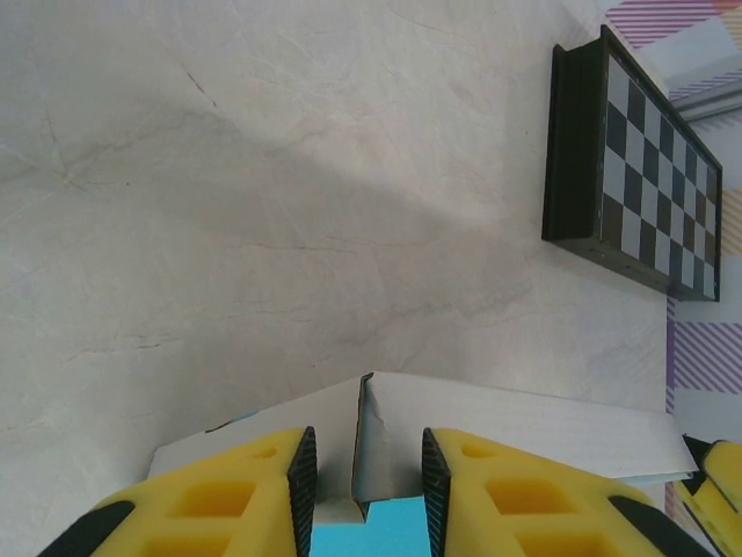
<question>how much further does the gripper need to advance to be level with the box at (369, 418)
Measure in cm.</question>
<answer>~0.8 centimeters.</answer>
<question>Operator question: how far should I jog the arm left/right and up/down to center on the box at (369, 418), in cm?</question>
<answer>0.0 centimeters right / 0.2 centimeters up.</answer>
